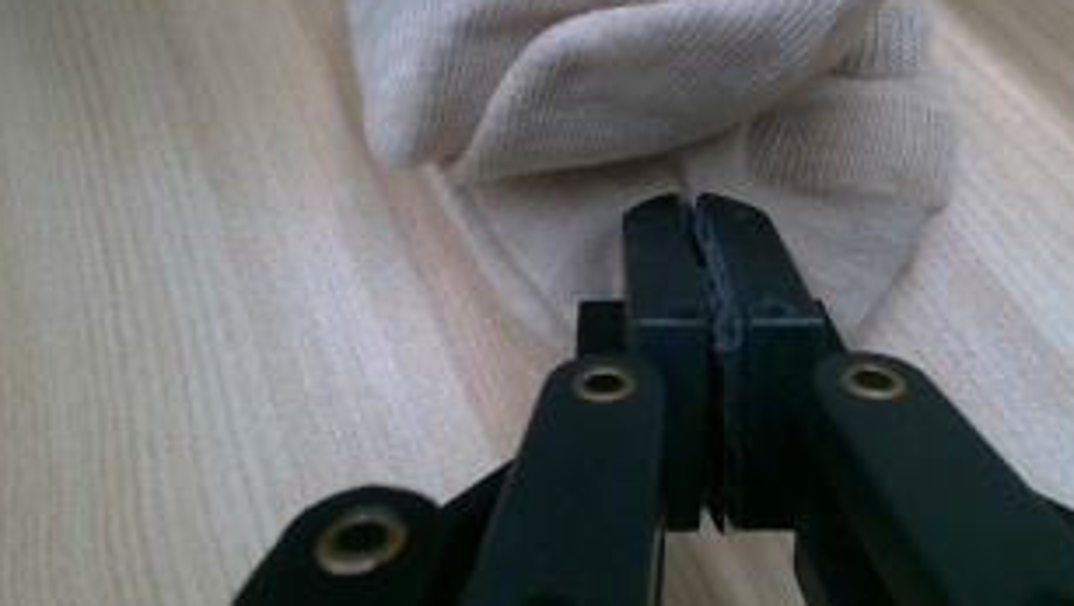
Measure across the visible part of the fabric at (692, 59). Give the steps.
True size ≈ 7.4 cm
Opposite edges: (365, 101), (924, 30)
Size in pixels = √((924 - 365)² + (101 - 30)²) = 563 px
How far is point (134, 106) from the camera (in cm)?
14.8
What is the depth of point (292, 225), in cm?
13.1
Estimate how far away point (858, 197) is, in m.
0.10
